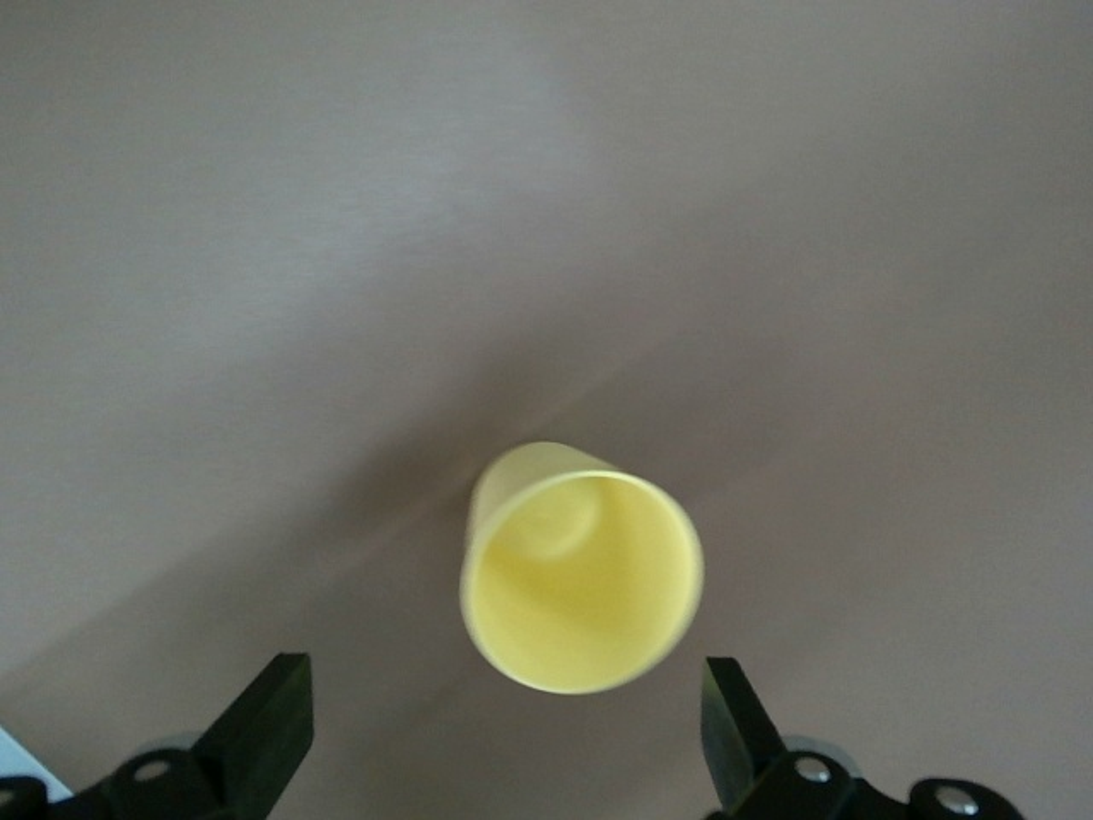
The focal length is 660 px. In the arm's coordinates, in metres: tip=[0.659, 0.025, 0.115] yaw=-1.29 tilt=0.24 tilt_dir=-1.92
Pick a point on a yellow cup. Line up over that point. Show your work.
Yellow cup: at (583, 568)
Spot straight below the gripper: (472, 506)
Error right in the picture ~ 0.046 m
Error up in the picture ~ -0.031 m
Picture right, in the arm's axes = (cos(yaw), sin(yaw)) = (cos(-1.29), sin(-1.29)) = (0.277, -0.961)
Picture up, in the arm's axes = (-sin(yaw), cos(yaw)) = (0.961, 0.277)
Move = error right * picture right + error up * picture up = 0.046 * (0.277, -0.961) + (-0.031) * (0.961, 0.277) = (-0.017, -0.053) m
Goal = tip + move = (0.659, 0.025) + (-0.017, -0.053) = (0.642, -0.028) m
Length of the move = sqrt((-0.017)**2 + (-0.053)**2) = 0.056 m
Already lined up (within 0.02 m)? 0.056 >= 0.02, so no
